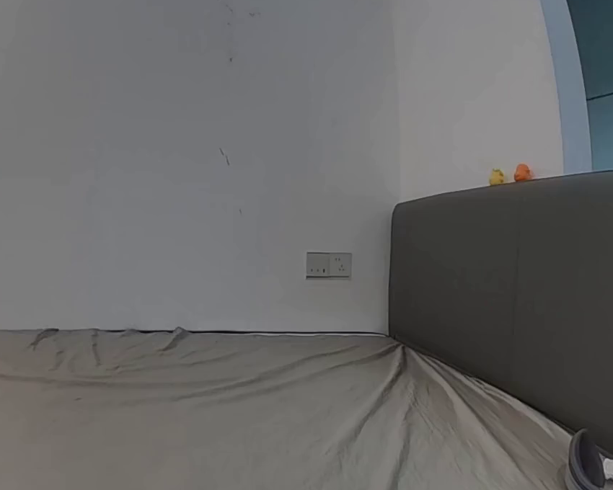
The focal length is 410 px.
From this vantage point, how far off is the spot at pixel [248, 279]? 57.6 inches or so.
From this vantage point, how far off is the spot at pixel [140, 486]? 17.4 inches or so.
From this vantage point, how far off is the spot at pixel [215, 88]? 56.7 inches or so.
From this vantage point, how far off is the spot at pixel [321, 435]? 25.4 inches or so.
From this vantage point, how far off is the spot at pixel [301, 86]? 59.5 inches or so.
From this vantage point, how far off is the spot at pixel [575, 306]? 26.8 inches or so.
